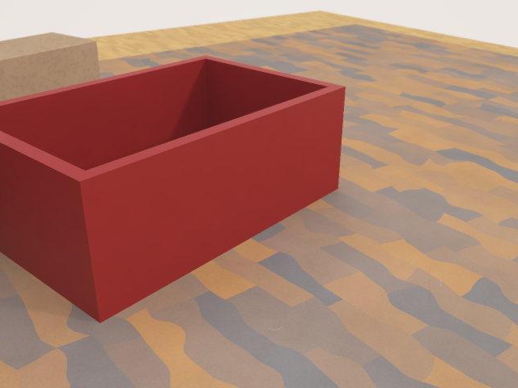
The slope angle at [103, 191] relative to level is 90 degrees.
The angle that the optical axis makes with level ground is 26 degrees.
